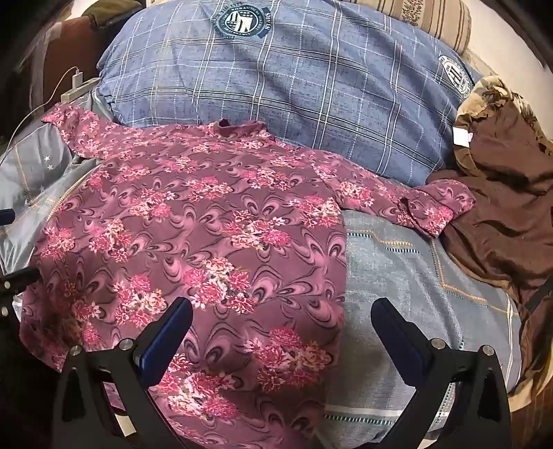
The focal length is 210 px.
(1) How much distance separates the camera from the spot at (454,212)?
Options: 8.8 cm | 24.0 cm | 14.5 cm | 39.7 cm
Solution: 24.0 cm
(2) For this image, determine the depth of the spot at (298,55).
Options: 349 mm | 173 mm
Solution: 349 mm
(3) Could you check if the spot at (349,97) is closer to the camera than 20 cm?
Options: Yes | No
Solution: No
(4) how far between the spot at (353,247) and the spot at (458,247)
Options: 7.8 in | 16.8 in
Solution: 7.8 in
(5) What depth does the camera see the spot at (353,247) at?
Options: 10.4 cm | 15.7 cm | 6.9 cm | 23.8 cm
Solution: 23.8 cm
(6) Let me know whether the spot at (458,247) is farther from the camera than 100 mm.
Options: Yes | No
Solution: Yes
